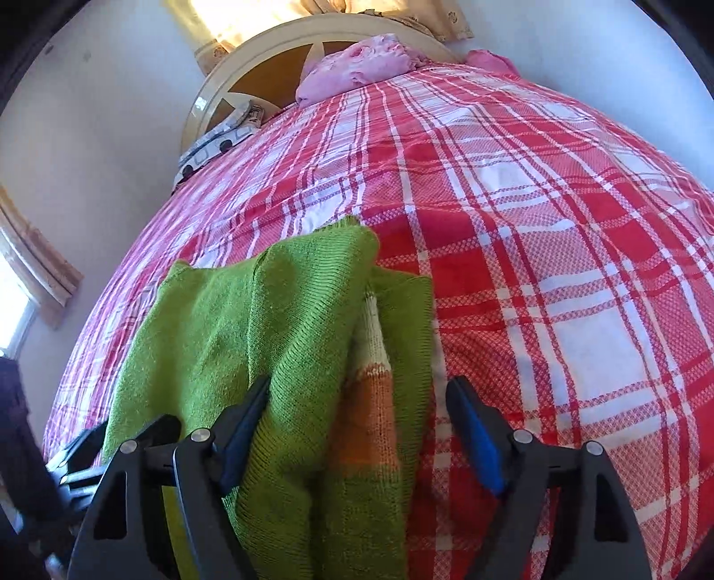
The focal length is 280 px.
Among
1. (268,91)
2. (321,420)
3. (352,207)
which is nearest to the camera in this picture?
(321,420)

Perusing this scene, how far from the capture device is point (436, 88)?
447 mm

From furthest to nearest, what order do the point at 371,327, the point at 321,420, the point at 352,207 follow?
the point at 352,207 > the point at 371,327 > the point at 321,420

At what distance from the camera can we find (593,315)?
3.69 inches

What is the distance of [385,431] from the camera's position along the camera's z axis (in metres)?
0.083

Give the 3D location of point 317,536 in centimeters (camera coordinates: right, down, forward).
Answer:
(-1.4, 7.8, 6.9)

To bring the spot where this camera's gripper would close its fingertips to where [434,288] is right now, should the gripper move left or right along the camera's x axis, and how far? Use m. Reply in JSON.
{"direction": "right", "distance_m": 0.040}

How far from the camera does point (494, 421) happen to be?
0.244ft

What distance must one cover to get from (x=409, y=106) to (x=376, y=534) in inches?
21.53

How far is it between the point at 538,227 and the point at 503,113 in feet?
0.788

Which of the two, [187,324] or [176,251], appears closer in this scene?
[187,324]

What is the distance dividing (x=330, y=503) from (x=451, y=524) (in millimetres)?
46

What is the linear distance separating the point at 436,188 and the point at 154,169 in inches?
88.98

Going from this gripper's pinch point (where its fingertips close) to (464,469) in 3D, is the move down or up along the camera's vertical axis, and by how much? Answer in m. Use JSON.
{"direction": "down", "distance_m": 0.024}

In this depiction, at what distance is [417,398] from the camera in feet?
0.342

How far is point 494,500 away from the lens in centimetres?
7.2

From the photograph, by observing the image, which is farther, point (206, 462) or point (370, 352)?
point (370, 352)

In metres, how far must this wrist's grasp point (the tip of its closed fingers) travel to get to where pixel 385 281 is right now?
0.053

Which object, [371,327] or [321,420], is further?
[371,327]

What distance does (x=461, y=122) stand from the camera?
0.254m

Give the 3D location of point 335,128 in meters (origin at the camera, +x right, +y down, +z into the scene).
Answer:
(-0.046, -0.343, 0.446)

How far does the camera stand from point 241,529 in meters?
0.061

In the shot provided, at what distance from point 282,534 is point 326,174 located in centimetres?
31.8

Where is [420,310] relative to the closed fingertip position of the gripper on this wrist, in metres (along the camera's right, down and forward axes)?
(0.029, -0.035, 0.003)

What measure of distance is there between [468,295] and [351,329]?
0.232ft

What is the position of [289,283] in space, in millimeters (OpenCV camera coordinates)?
(-33, -11, 124)

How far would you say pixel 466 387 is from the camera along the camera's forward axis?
0.306ft
